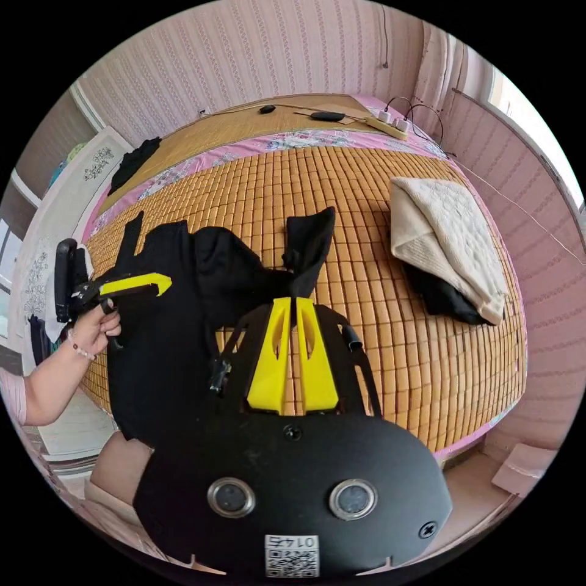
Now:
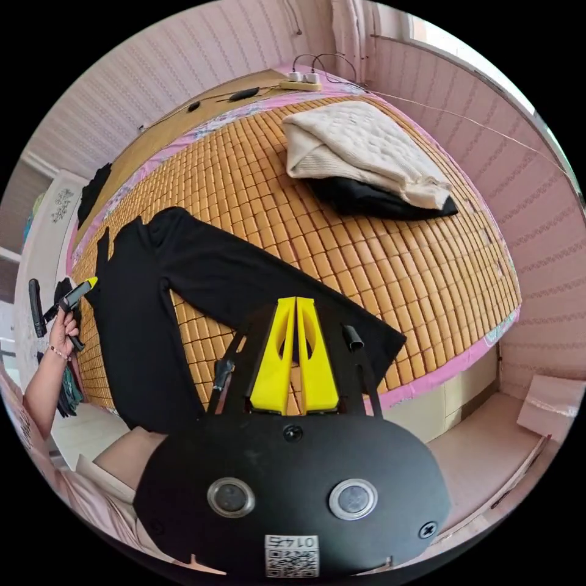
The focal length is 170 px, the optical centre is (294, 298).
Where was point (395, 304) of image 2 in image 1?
[443, 399]
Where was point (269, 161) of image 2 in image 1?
[363, 218]
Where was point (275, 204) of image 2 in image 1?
[367, 277]
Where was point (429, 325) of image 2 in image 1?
[459, 415]
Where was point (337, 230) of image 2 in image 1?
[420, 326]
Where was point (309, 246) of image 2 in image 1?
[394, 337]
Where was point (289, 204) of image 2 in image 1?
[381, 281]
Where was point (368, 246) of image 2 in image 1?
[439, 346]
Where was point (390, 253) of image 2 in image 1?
[452, 355]
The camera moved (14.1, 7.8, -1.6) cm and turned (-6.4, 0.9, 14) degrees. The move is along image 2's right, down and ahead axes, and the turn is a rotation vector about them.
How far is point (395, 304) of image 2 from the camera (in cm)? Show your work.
Same point in image 1: (443, 399)
Lens distortion: too large to triangulate
Depth by eye ~ 23.6 cm
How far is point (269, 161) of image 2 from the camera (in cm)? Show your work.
Same point in image 1: (363, 218)
Lens distortion: too large to triangulate
Depth by eye ~ 30.5 cm
